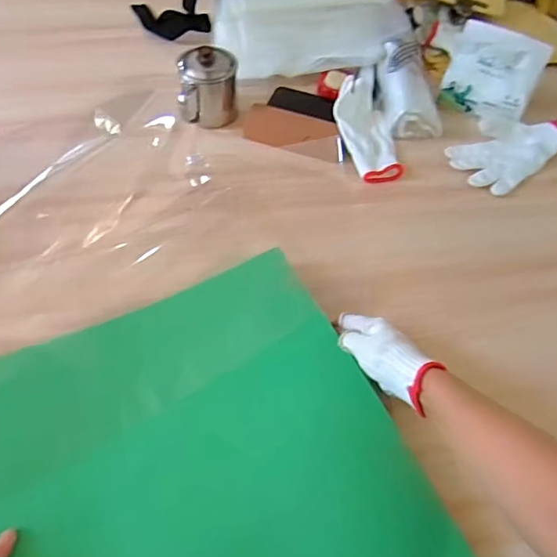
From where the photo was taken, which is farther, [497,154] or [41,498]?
[497,154]

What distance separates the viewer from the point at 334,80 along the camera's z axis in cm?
92.9

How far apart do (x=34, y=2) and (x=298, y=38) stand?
0.610 m

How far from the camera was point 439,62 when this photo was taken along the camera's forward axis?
1.020 metres

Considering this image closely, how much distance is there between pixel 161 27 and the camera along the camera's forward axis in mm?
1026

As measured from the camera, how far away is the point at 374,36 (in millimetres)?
960

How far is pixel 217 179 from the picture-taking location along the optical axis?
0.869m

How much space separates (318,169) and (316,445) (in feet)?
1.488

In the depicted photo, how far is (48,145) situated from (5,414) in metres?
0.527

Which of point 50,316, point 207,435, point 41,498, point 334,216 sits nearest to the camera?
point 41,498

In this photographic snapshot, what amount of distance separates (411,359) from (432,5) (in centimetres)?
95.1

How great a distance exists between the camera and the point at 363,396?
21.22 inches

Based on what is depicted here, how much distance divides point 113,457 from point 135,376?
8.4 centimetres

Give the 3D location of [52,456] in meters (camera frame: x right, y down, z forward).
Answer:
(-0.216, 0.170, 0.506)

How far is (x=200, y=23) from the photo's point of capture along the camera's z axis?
100.2cm

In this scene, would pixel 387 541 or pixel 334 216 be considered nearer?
pixel 387 541

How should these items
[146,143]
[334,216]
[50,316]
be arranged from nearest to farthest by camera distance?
[50,316]
[334,216]
[146,143]

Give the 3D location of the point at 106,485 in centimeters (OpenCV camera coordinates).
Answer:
(-16.6, 20.0, 51.0)

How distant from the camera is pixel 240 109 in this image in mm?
914

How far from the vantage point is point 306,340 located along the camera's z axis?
574 mm

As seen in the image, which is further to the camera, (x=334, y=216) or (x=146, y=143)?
(x=146, y=143)

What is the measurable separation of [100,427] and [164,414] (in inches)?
2.49

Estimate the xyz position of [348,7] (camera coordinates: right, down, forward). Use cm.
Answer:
(13.1, -50.8, 93.5)
